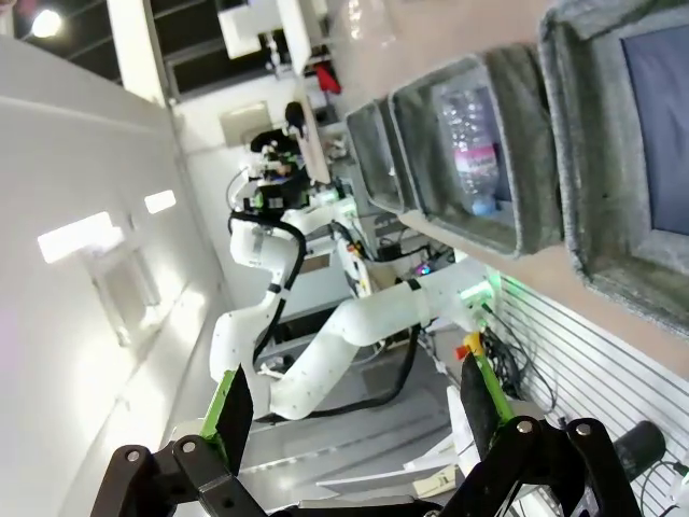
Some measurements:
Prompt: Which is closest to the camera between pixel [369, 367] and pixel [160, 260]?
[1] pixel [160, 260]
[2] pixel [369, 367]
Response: 1

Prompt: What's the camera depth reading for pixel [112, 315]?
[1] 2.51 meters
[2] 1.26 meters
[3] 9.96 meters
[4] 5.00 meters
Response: 1

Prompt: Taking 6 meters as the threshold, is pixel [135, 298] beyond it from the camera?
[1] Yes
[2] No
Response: 2

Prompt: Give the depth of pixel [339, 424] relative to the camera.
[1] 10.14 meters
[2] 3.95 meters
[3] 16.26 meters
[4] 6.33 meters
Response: 2

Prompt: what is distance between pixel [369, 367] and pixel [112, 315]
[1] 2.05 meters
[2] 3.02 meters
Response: 2

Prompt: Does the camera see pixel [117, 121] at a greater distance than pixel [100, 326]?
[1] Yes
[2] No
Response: 1

